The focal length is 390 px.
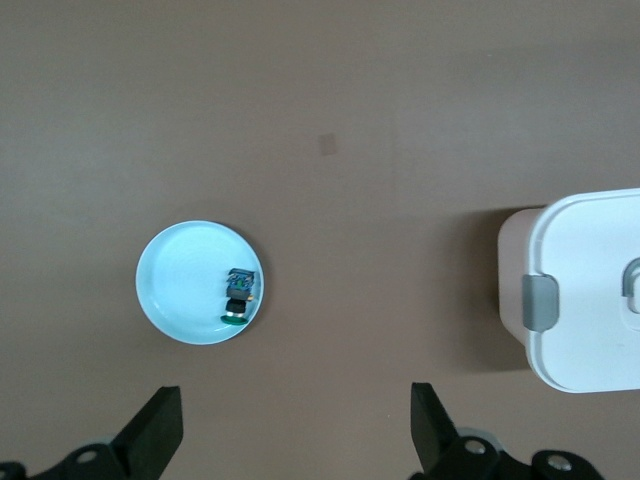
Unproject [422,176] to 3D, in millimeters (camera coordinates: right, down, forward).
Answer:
(146, -100, 571)

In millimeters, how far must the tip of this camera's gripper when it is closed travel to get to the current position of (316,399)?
485

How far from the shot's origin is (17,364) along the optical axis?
597mm

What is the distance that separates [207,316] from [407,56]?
482 millimetres

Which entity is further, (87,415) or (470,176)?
(87,415)

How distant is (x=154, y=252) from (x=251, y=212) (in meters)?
0.15

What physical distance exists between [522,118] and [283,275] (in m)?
0.42

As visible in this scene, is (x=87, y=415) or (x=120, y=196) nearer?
(x=120, y=196)

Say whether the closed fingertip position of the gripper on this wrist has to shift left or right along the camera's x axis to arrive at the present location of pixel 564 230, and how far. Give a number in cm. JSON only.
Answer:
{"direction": "right", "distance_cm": 28.0}

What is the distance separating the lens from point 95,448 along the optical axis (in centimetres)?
10.4

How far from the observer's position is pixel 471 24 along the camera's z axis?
1.787 ft

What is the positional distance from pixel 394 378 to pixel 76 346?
498 mm

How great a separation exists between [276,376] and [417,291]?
25.7cm

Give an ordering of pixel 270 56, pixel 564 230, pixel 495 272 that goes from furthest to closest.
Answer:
pixel 495 272
pixel 270 56
pixel 564 230

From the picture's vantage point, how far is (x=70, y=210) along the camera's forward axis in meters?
0.57

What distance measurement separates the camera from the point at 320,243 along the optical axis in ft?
1.91

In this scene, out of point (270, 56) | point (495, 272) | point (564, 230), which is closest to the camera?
point (564, 230)

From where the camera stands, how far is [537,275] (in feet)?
1.44

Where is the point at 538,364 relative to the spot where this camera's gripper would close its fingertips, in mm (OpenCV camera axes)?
(267, 81, 294)

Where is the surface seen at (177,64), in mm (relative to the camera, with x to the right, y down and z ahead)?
(-206, -254, 544)

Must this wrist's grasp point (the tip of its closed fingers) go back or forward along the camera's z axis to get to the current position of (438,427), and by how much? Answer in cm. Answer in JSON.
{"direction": "back", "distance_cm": 4.9}

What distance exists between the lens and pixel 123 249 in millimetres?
577

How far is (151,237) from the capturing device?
0.57m

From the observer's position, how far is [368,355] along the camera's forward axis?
0.60 meters

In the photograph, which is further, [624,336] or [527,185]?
[527,185]

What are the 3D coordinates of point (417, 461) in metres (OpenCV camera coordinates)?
(0.155, 0.356, 0.631)

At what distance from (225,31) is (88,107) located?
0.22 metres
